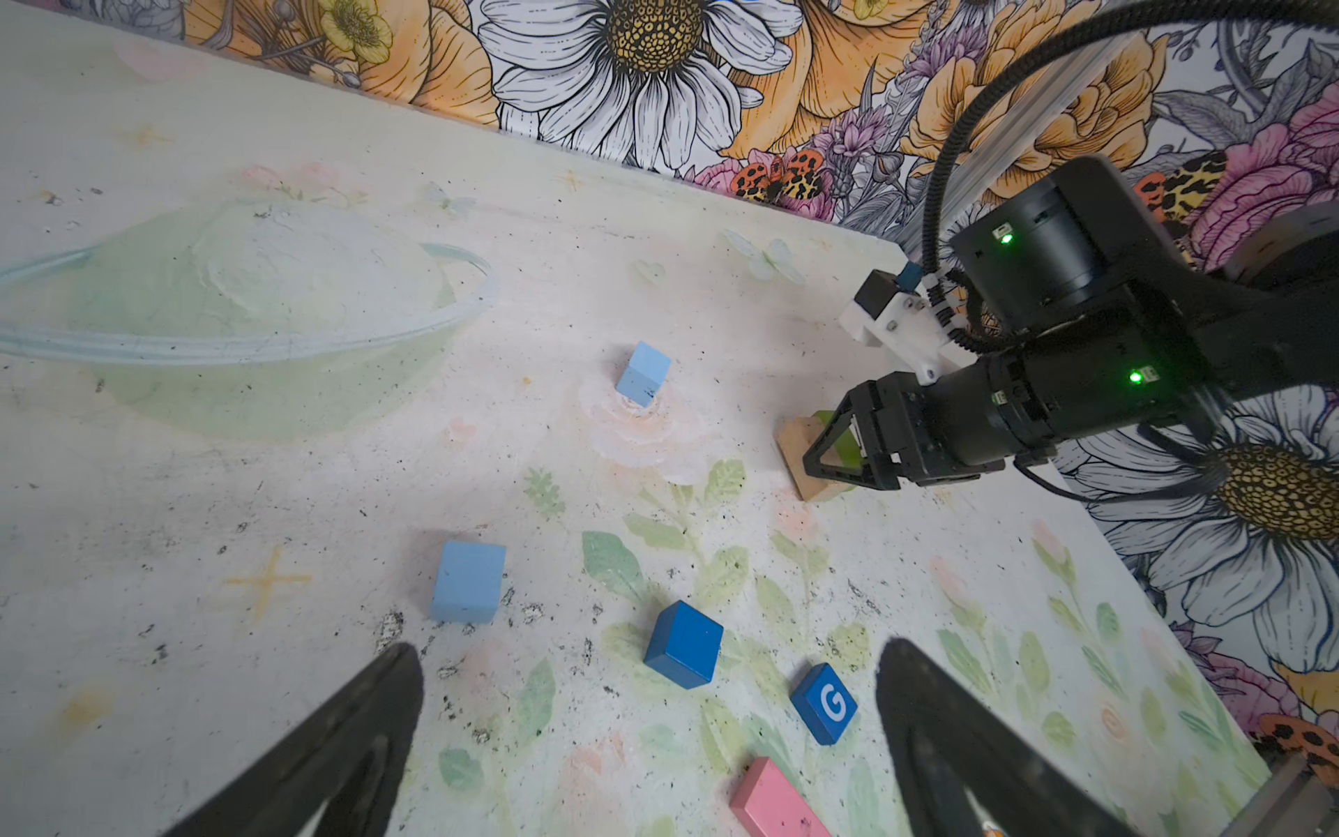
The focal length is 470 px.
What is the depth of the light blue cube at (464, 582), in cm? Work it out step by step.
Physical size ~ 3.0 cm
Edge pixels: (436, 579), (501, 587)
Size in the image = sqrt((501 - 436)**2 + (587 - 579)**2) = 65 px
Depth = focal length * physical size / size in the image = 470 * 3.0 / 65 = 21.7 cm
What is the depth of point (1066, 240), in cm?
22.1
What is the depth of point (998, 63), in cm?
63.0
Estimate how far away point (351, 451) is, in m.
0.270
